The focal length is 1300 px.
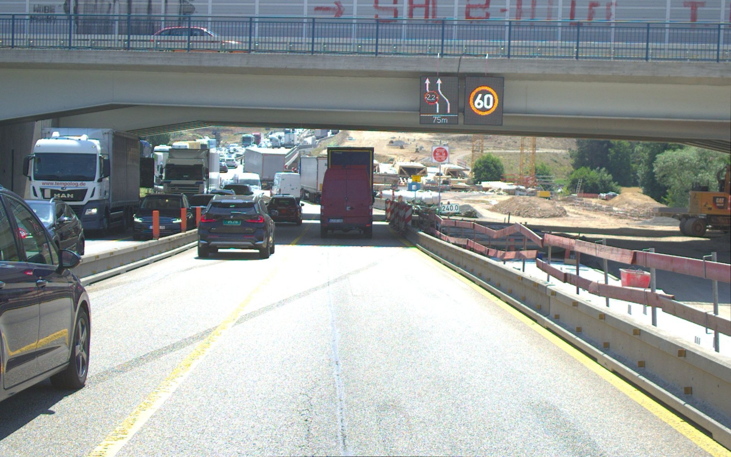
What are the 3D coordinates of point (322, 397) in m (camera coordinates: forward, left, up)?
(10.22, 0.32, -1.35)

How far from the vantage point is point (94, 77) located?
49.7m

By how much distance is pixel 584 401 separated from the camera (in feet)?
33.3

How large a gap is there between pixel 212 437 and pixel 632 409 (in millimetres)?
3286

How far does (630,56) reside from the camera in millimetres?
46820

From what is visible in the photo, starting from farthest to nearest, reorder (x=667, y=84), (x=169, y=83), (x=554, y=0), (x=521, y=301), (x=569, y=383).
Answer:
(x=554, y=0) > (x=169, y=83) > (x=667, y=84) > (x=521, y=301) > (x=569, y=383)

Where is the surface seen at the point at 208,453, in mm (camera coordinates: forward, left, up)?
(7963, 943, -1388)

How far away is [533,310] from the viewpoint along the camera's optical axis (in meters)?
17.9

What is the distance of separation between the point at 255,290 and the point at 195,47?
98.1 ft

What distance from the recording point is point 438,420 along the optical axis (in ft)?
30.2

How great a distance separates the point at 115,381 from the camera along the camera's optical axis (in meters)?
11.0

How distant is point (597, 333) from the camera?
13491 mm

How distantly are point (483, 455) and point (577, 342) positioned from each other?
6300 millimetres

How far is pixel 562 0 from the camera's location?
187 feet

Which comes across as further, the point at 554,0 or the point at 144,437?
the point at 554,0

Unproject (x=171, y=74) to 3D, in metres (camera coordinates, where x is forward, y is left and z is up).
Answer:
(49.06, 7.20, 5.59)

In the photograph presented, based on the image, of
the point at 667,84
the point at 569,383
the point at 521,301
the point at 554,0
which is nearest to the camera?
the point at 569,383

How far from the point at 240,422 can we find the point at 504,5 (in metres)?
50.3

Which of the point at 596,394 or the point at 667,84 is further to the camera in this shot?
the point at 667,84

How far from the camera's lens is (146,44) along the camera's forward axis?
167 ft

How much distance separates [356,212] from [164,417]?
3844cm

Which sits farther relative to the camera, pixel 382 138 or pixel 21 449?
pixel 382 138

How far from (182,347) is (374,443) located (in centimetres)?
550
